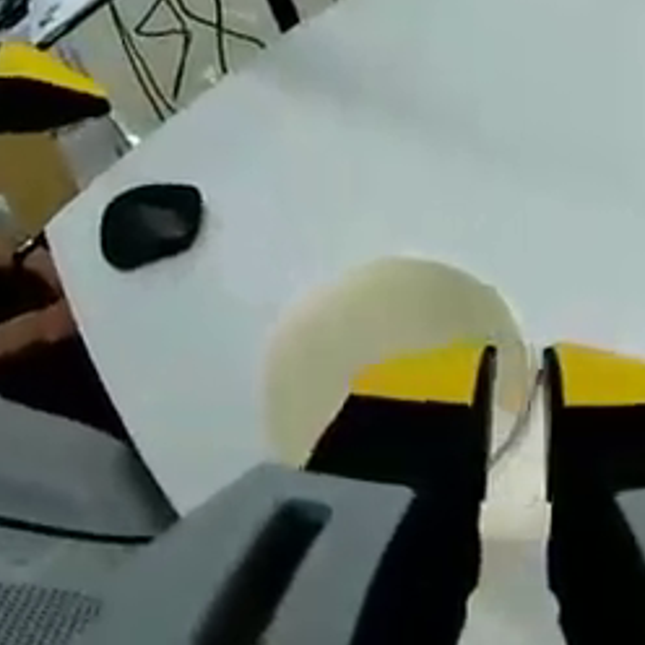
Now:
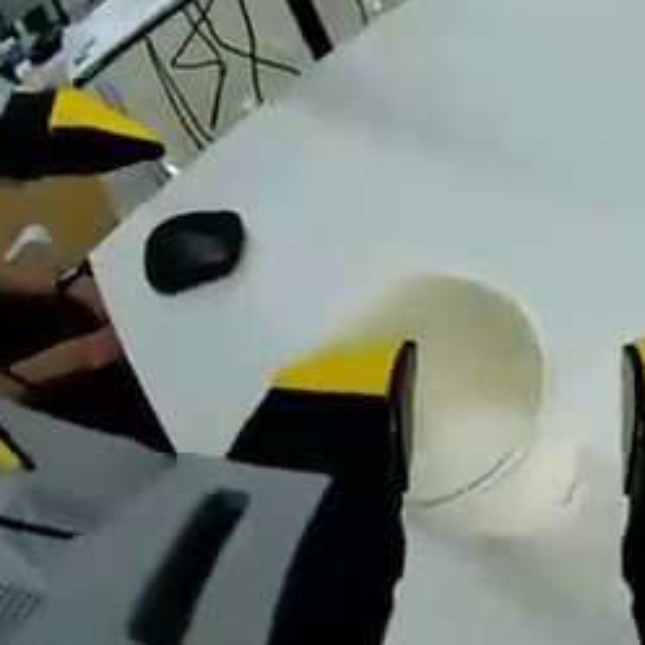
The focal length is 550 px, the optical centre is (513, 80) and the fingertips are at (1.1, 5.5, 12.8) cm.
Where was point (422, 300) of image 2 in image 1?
[397, 284]
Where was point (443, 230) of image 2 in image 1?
[413, 210]
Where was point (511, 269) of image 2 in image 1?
[483, 254]
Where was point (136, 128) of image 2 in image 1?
[82, 82]
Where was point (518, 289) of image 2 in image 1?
[493, 276]
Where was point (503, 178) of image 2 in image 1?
[475, 158]
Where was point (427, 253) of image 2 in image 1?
[399, 235]
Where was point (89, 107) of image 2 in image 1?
[36, 61]
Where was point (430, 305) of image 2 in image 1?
[405, 289]
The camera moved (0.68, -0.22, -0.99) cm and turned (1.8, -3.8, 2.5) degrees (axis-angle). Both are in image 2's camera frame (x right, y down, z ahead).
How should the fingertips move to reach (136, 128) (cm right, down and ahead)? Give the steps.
Same point in image 1: (82, 82)
Lens distortion: too large to triangulate
Depth ≈ 16.5 cm
Right of the camera ≈ -13.7 cm
Down from the camera ≈ 1.8 cm
From the fingertips = (right, down, depth) - fingertips = (-13.7, 1.8, 16.5) - (1.1, 5.5, 12.8) = (-14.8, -3.7, 3.7) cm
Would the fingertips close on that exact spot? no
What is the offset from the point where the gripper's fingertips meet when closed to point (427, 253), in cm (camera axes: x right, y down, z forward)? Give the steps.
Same point in image 1: (399, 235)
Lens distortion: too large to triangulate
Depth ≈ 32.2 cm
Right of the camera ≈ -5.2 cm
Down from the camera ≈ 10.6 cm
From the fingertips = (right, down, depth) - fingertips = (-5.2, 10.6, 32.2) - (1.1, 5.5, 12.8) = (-6.3, 5.1, 19.4) cm
Would the fingertips close on that exact spot? no
